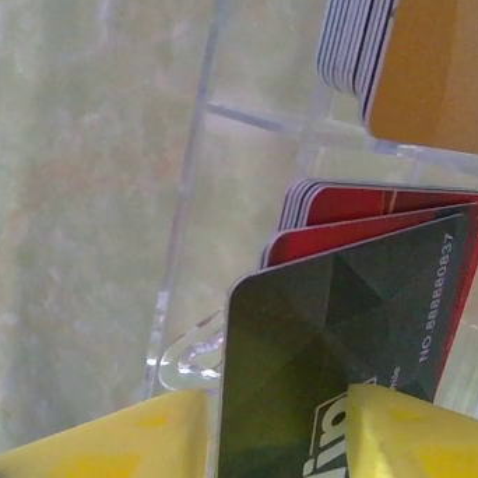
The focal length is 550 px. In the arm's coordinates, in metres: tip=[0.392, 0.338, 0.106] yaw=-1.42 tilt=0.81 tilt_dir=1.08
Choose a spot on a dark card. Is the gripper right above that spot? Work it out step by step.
Dark card: at (333, 326)
Spot straight below the gripper: (276, 412)
Gap right in the image ≈ 0.013 m
Gap up in the image ≈ 0.016 m
Image right, in the arm's axes = (cos(yaw), sin(yaw)) = (cos(-1.42), sin(-1.42)) = (0.150, -0.989)
Image up, in the arm's axes = (-sin(yaw), cos(yaw)) = (0.989, 0.150)
Move = gap right × image right + gap up × image up = 0.013 × (0.150, -0.989) + 0.016 × (0.989, 0.150) = (0.018, -0.010) m
Target = tip + move = (0.392, 0.338) + (0.018, -0.010) = (0.410, 0.328) m
Length of the move = √(0.018² + (-0.010)²) = 0.021 m
Lined up (within 0.02 m)? 0.021 ≥ 0.02, so no
